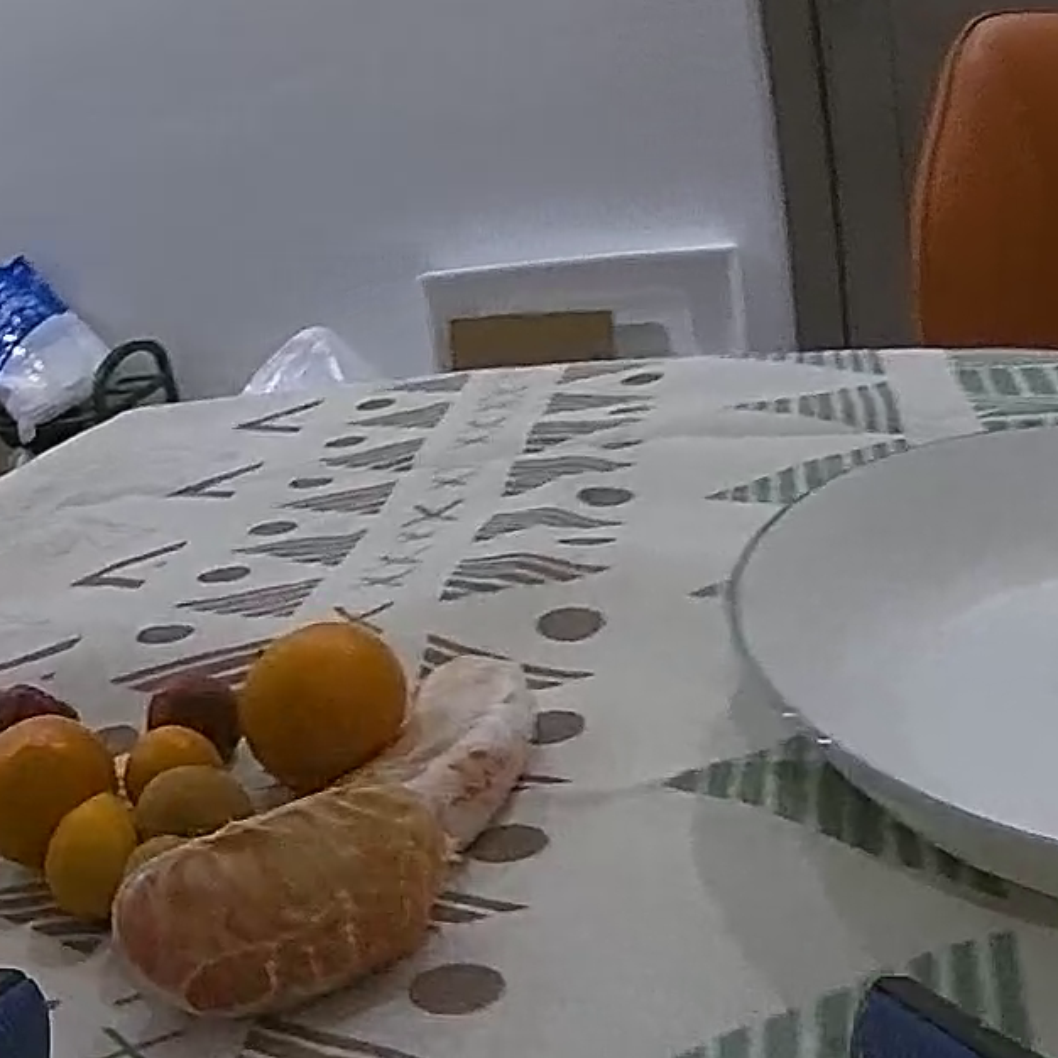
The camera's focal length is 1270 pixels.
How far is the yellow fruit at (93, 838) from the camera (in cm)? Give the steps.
True span ≈ 2.9 cm
Edge pixels: (66, 910), (112, 792)
Span in the image = √((112 - 66)² + (910 - 792)²) = 127 px
Depth = focal length × true span / span in the image = 1270 × 2.9 / 127 = 29.0 cm
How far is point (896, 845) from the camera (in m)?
0.247
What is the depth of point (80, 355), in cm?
193.1
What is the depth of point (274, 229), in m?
1.842
